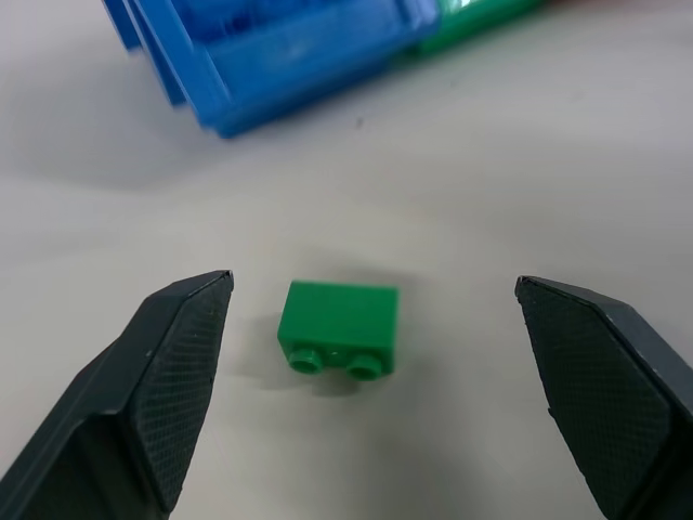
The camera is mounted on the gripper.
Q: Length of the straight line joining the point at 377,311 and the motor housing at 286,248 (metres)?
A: motor housing not found
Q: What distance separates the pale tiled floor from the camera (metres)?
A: not in this picture
